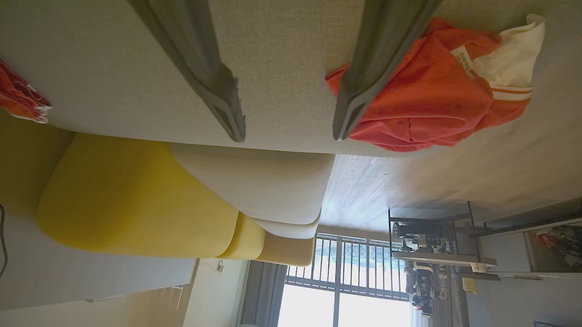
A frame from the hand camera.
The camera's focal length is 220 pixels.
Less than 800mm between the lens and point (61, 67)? yes
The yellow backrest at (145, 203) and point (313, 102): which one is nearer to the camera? point (313, 102)
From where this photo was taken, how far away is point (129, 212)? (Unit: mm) 705mm
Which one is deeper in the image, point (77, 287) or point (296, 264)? point (296, 264)
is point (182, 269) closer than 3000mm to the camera yes
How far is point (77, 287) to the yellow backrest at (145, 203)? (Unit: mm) 512mm
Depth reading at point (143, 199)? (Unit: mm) 750mm
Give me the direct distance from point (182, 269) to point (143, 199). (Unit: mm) 1173mm
